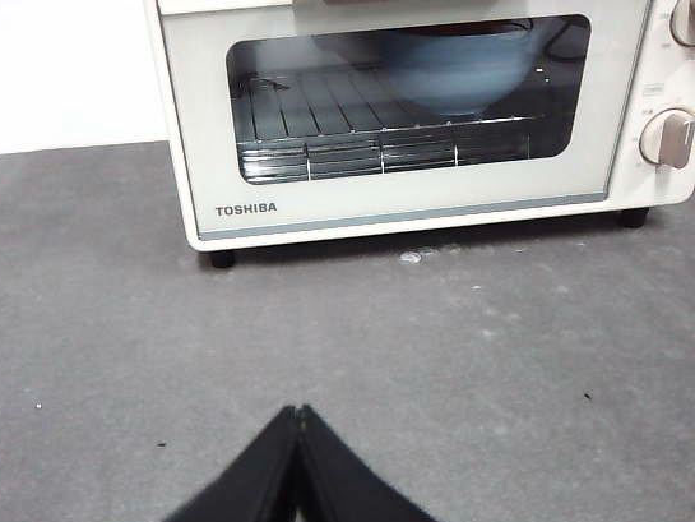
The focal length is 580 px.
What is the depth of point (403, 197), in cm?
40.0
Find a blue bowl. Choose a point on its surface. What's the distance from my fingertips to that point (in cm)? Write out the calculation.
Where the fingertips would meet: at (301, 446), depth: about 12.3 cm
Blue bowl: at (455, 75), depth: about 35.9 cm
Forward = object depth - fingertip depth = 35.9 - 12.3 = 23.6 cm
Right of the fingertips: about 9.7 cm
Down from the fingertips: about -17.2 cm
Total distance = sqrt(forward^2 + right^2 + down^2) = sqrt(23.6^2 + 9.7^2 + (-17.2)^2) = 30.8 cm
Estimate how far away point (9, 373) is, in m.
0.342
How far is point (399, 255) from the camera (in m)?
0.436
